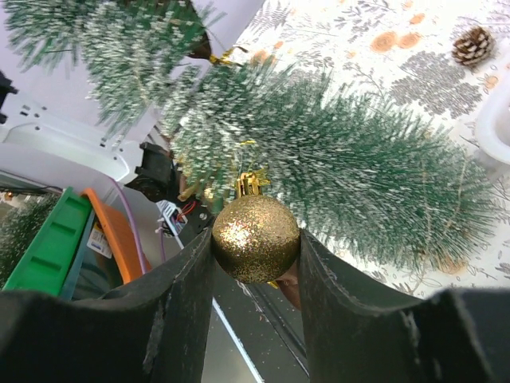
* **gripper opening for the gold ball at [256, 230]:** 35 mm
* **3D dist the small pine cone at [475, 44] to the gold ball at [256, 230]:** 415 mm
